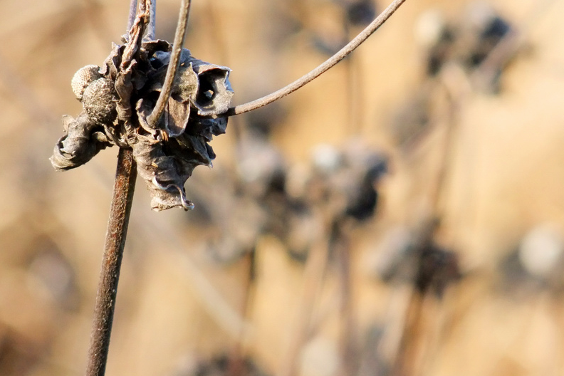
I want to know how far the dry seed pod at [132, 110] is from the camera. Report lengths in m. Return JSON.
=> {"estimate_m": 0.116}
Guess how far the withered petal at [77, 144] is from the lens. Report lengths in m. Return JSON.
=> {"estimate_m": 0.117}
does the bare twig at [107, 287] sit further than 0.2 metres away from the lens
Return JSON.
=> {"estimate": false}
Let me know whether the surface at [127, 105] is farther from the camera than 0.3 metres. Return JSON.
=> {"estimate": false}
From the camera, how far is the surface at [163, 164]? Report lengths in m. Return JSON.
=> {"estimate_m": 0.116}
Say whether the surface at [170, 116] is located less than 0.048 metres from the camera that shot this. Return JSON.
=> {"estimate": false}
